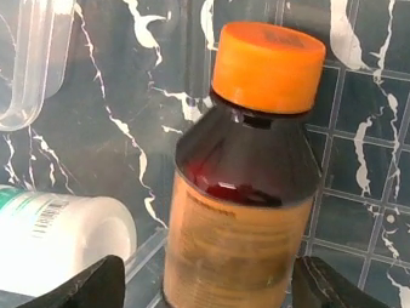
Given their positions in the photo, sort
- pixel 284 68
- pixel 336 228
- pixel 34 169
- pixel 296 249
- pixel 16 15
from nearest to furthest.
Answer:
pixel 284 68 → pixel 296 249 → pixel 336 228 → pixel 16 15 → pixel 34 169

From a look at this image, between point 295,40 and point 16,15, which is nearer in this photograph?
point 295,40

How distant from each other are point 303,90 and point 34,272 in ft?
0.399

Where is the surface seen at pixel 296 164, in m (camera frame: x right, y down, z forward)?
(0.026, 0.003, 0.135)

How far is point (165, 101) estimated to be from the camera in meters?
0.181

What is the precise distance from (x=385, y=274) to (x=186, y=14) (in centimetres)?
11.6

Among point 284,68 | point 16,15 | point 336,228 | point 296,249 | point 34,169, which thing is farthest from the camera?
point 34,169

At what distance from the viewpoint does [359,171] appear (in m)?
0.159

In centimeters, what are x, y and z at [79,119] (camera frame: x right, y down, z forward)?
(-5.1, -1.4, 20.1)

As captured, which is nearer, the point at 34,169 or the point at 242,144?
the point at 242,144

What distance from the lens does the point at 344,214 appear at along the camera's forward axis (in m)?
0.167

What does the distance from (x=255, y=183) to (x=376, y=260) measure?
0.069 meters

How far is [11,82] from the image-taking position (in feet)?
0.683

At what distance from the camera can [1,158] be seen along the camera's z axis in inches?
9.04

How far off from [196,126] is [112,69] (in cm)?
5.7

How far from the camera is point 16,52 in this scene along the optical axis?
20.0 cm

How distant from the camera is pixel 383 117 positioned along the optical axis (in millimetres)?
149

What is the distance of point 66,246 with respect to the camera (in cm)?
17.5

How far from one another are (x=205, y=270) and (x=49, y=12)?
0.370 ft

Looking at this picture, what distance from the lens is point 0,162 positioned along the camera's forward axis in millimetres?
231

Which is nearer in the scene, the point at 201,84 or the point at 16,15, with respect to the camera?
the point at 201,84

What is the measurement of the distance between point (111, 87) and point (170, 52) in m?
0.030

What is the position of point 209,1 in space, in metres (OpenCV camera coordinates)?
(0.002, -0.048, 0.160)
